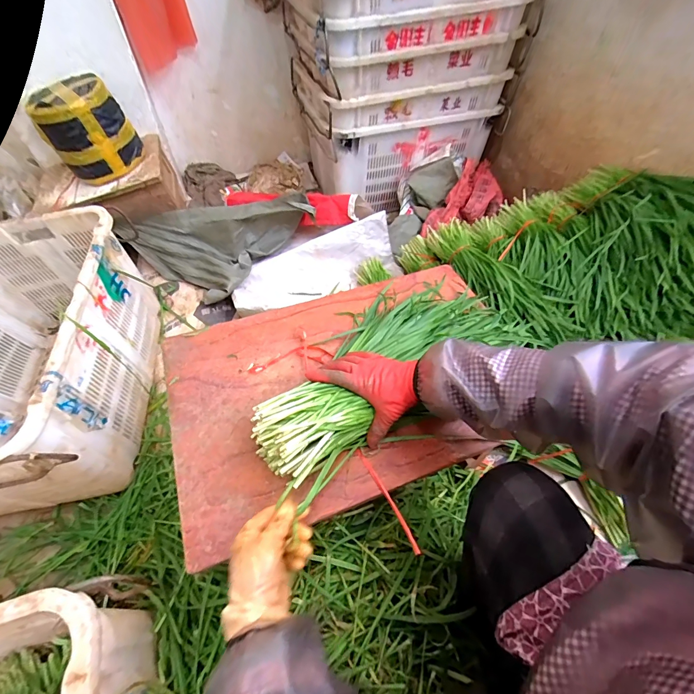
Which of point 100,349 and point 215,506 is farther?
point 100,349

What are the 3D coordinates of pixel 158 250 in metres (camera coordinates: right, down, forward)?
(-0.659, -0.339, 1.250)

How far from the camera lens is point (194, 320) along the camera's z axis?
3.689ft

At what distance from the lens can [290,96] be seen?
5.183ft

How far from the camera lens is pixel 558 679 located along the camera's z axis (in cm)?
26.6

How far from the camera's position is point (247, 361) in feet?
2.017

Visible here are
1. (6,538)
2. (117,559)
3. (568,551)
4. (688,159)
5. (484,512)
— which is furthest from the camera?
(688,159)

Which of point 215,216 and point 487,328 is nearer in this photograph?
point 487,328

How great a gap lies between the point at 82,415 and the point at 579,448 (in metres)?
0.836

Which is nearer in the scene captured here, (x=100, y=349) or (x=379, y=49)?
(x=100, y=349)

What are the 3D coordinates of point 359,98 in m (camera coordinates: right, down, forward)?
(0.040, -0.798, 1.147)

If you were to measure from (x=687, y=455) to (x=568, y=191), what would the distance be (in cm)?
108.6

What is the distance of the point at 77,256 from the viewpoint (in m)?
1.032

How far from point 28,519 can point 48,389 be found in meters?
0.464

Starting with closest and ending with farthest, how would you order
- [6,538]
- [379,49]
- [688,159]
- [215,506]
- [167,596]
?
[215,506] → [167,596] → [6,538] → [688,159] → [379,49]

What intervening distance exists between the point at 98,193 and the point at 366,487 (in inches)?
49.28

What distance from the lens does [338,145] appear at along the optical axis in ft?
4.050

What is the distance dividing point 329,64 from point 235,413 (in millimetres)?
1073

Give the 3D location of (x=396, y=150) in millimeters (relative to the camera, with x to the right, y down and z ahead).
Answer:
(186, -731, 1328)

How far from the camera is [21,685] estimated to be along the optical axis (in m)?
0.542

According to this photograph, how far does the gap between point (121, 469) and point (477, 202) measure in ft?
4.483

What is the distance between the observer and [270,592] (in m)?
0.350

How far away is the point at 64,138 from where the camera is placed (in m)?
1.053
